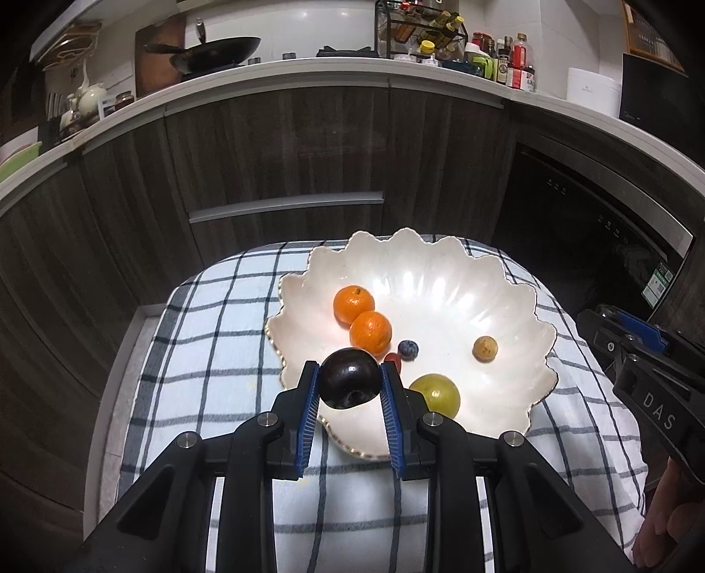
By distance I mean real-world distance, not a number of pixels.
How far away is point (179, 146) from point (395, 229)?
689 mm

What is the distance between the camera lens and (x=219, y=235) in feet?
2.432

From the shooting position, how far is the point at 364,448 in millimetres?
158

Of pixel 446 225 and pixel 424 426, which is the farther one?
pixel 446 225

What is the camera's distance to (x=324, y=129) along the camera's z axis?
584 millimetres

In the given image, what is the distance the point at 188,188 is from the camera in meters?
0.622

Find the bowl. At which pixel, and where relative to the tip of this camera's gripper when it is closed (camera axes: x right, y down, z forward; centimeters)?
(507, 282), offset (18.9, -5.6, 15.3)

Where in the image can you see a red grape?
(394,358)

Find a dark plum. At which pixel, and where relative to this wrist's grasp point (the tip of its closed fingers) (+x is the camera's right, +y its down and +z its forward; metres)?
(349, 378), offset (0.000, -0.004, -0.026)

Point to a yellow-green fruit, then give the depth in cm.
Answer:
[435,395], 19.6 cm

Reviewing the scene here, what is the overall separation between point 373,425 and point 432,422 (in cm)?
16.1

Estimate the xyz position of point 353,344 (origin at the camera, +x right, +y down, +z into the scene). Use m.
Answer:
(0.004, 0.042, 0.258)

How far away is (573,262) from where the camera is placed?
492mm

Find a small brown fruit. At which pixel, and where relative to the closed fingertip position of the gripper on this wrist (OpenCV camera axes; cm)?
(485, 348), offset (14.2, 1.6, 12.5)

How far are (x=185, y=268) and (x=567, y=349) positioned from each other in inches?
39.94

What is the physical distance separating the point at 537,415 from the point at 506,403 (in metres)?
0.058

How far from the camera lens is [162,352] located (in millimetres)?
265

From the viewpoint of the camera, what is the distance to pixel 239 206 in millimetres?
696

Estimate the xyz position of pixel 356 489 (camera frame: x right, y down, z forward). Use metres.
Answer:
(0.006, 0.155, 0.184)

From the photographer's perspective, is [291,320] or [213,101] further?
[213,101]

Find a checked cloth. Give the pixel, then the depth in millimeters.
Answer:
(212, 335), 293 millimeters

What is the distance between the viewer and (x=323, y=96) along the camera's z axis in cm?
52.1

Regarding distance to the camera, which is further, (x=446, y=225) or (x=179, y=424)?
(x=446, y=225)
